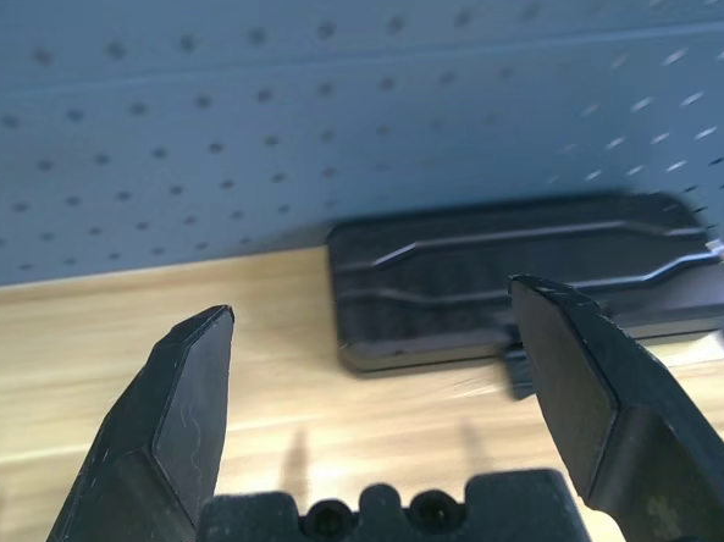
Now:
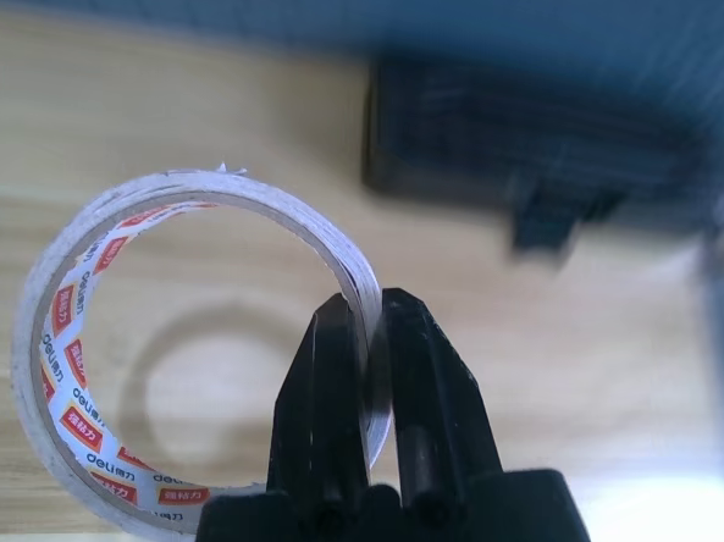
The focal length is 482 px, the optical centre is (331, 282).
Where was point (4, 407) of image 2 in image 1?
out of view
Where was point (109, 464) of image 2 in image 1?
out of view
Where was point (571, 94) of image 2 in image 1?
[519, 233]
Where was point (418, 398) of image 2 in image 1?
on the gripper
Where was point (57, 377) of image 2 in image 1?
out of view
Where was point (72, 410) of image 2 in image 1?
out of view
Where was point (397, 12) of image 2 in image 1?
[335, 207]
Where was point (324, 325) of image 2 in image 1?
on the gripper
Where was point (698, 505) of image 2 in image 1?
out of view
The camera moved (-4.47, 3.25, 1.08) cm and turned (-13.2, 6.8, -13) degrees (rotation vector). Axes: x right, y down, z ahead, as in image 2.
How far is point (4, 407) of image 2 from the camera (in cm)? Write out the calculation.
Same point in image 1: out of view, so can't triangulate
Estimated depth ≈ 17.6 cm
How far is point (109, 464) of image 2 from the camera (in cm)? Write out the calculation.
Same point in image 1: out of view, so can't triangulate
Estimated depth ≈ 13.3 cm
